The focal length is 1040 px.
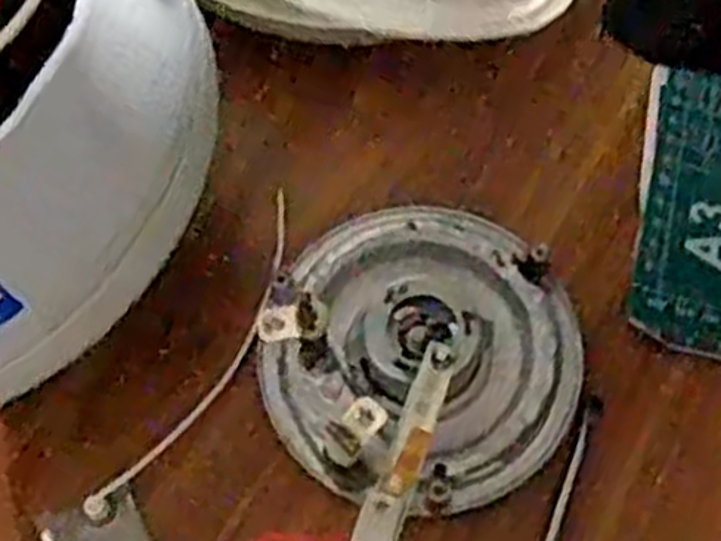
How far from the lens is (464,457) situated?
34.4 cm

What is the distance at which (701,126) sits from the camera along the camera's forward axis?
1.306ft

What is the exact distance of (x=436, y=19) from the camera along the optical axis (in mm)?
247

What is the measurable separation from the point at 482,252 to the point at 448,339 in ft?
0.13

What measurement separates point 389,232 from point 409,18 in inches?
5.47

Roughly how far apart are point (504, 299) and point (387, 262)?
0.145 ft

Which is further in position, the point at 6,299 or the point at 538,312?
the point at 538,312

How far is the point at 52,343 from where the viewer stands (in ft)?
1.02

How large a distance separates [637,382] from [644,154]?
88 mm

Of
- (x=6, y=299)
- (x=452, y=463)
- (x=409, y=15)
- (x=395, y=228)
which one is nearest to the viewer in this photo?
(x=409, y=15)

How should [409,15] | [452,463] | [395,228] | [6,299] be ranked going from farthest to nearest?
1. [395,228]
2. [452,463]
3. [6,299]
4. [409,15]

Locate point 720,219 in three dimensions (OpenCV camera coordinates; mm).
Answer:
(139, -20, 403)

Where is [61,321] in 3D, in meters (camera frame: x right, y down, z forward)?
(-0.090, 0.015, 0.313)

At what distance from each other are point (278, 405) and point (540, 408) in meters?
0.09

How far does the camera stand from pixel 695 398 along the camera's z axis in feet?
1.26

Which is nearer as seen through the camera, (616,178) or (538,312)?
(538,312)

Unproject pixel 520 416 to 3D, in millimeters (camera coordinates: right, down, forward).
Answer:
(53, 48, 347)

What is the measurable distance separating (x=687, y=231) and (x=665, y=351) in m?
0.05

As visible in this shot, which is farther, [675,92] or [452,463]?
[675,92]

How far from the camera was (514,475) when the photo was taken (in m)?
0.35

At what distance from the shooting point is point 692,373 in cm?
38.5

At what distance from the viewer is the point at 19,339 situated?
306 mm

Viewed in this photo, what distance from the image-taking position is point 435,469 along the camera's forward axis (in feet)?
1.13
